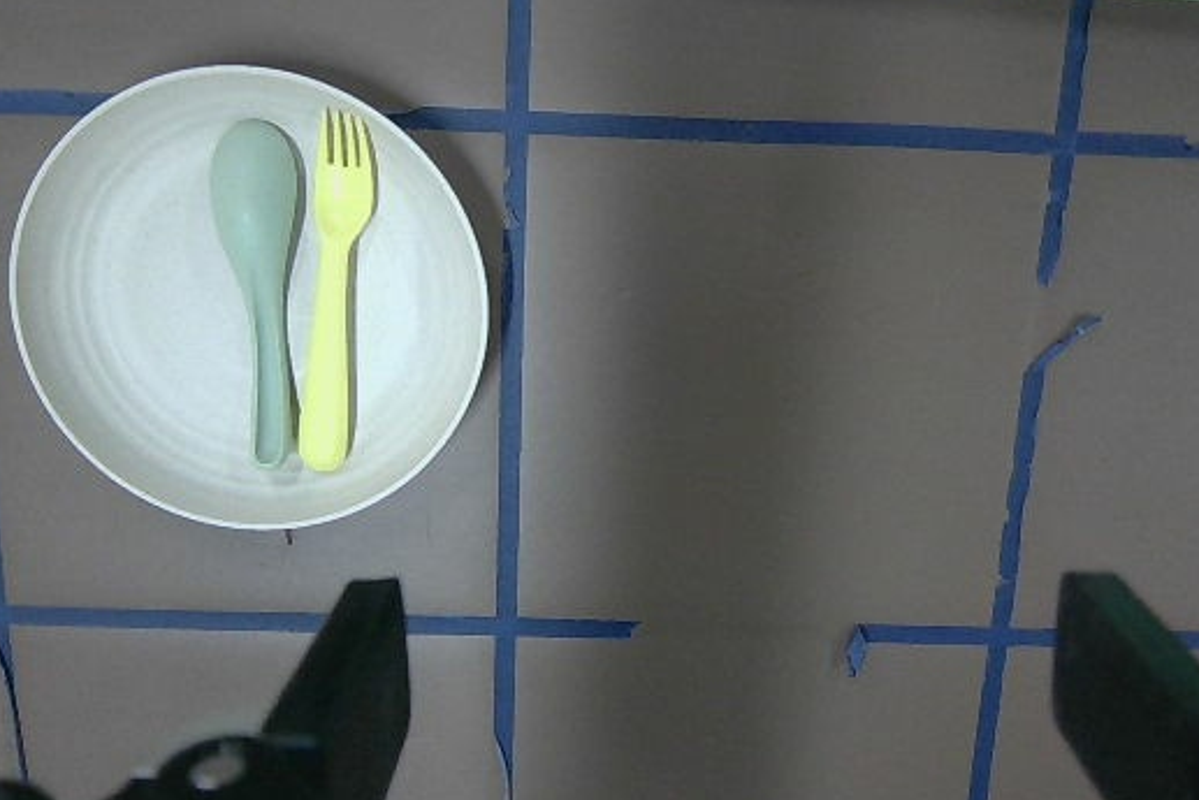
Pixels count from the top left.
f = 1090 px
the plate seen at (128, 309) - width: 19.5 centimeters
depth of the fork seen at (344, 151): 45.2 centimeters
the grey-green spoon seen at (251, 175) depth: 44.8 centimeters
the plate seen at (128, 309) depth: 47.2 centimeters
